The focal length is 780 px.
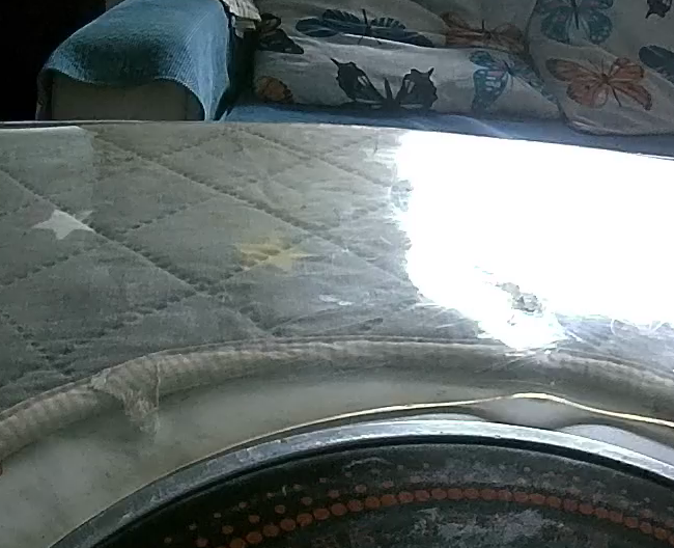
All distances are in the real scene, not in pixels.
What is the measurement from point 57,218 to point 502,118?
4.140 feet

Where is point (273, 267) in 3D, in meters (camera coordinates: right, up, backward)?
(-0.022, 0.002, -0.264)

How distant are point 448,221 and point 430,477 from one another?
0.138 meters

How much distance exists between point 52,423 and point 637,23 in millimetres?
1617

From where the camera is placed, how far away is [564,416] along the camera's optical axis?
211 mm

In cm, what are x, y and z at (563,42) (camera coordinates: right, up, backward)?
(47.8, 49.3, -152.6)

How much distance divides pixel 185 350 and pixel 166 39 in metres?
0.973

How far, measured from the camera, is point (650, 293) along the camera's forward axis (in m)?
0.268

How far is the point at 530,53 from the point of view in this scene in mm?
1535

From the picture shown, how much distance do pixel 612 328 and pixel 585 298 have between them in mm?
19

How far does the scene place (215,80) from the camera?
1263 millimetres

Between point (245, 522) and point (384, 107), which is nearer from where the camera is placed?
point (245, 522)

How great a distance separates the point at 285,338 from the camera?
9.01 inches

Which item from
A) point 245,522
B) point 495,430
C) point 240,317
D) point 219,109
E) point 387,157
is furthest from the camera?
point 219,109

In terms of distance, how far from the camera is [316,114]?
4.507 ft

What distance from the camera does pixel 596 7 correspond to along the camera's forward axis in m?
1.511

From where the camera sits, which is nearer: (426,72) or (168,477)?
(168,477)

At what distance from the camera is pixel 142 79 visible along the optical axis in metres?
1.049

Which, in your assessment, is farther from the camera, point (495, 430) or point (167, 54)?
point (167, 54)

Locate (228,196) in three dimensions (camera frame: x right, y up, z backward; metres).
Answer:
(-0.043, 0.032, -0.312)

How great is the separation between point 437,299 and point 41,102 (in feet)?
3.178

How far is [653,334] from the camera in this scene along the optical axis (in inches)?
9.62

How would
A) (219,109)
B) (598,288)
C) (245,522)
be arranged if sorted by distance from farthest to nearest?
(219,109)
(598,288)
(245,522)
